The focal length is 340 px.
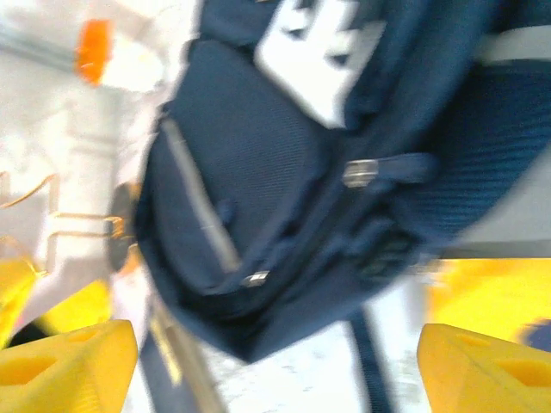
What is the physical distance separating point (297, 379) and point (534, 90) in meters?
0.244

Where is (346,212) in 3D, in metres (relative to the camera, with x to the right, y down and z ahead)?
(0.037, 0.002, 0.177)

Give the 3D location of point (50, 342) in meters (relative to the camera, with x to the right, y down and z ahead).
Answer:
(-0.051, 0.030, 0.076)

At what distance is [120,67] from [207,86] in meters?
0.266

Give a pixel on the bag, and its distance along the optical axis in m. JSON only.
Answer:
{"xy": [284, 172], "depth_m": 0.200}

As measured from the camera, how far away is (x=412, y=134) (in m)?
0.148

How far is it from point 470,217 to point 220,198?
171mm

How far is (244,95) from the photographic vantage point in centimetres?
25.0

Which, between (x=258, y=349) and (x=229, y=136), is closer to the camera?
(x=258, y=349)

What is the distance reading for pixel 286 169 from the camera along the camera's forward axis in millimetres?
200

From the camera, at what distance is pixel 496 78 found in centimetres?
12.6

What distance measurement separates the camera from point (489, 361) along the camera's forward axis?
2.68 inches

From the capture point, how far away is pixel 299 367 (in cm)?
26.8

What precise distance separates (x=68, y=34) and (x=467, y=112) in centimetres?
76.7

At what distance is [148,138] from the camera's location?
22.34 inches

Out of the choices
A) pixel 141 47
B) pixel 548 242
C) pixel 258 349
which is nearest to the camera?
pixel 548 242

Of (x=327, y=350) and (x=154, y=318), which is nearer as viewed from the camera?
(x=327, y=350)

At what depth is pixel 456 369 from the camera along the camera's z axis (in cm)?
7.5
